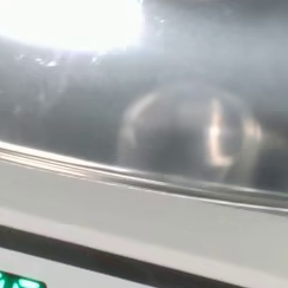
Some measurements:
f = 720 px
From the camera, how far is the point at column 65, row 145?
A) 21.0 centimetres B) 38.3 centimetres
A
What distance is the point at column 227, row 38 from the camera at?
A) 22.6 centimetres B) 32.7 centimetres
A
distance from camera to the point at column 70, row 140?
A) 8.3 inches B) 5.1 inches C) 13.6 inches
A
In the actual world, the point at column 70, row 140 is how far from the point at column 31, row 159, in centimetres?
1.3 centimetres
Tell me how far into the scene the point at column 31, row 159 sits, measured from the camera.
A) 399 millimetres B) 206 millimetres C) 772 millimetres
B
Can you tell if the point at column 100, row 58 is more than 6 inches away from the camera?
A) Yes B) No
A
